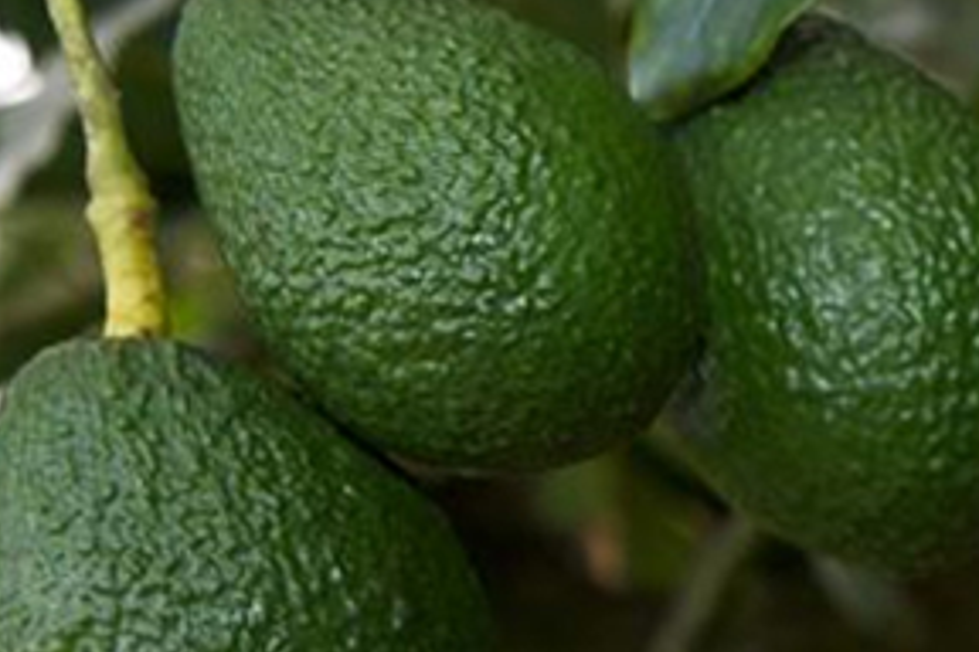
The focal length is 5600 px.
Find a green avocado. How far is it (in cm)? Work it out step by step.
Location: (875, 314)
Endpoints: (814, 22), (936, 565)
Apparent size = sqrt((936 - 814)**2 + (565 - 22)**2) = 557 px
Physical size ~ 9.6 cm
Depth = focal length * physical size / apparent size = 5600 * 9.6 / 557 = 96.5 cm
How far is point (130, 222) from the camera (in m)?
0.950
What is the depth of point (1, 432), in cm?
92.0
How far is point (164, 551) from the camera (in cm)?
89.9
